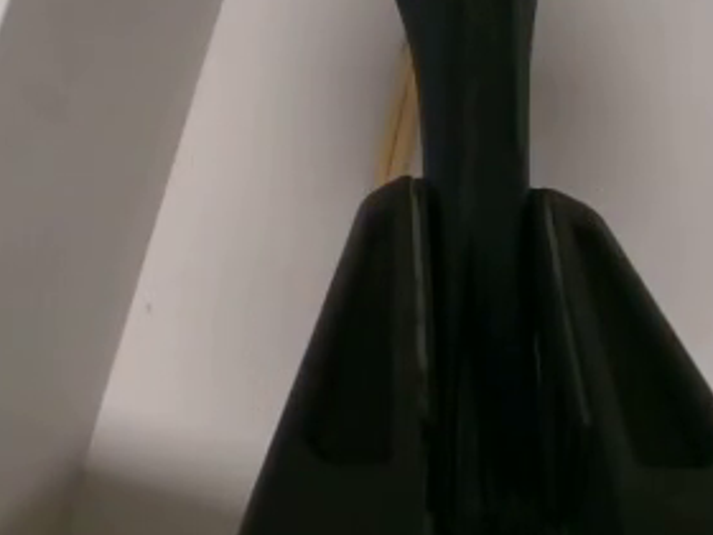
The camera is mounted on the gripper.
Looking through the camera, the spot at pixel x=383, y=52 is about 38 cm away.
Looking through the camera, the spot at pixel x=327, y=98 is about 38 cm away.
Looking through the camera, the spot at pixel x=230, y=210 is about 38 cm away.
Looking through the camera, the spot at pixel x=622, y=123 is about 38 cm away.
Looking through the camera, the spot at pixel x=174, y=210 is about 38 cm away.
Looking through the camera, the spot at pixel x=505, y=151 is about 13 cm away.
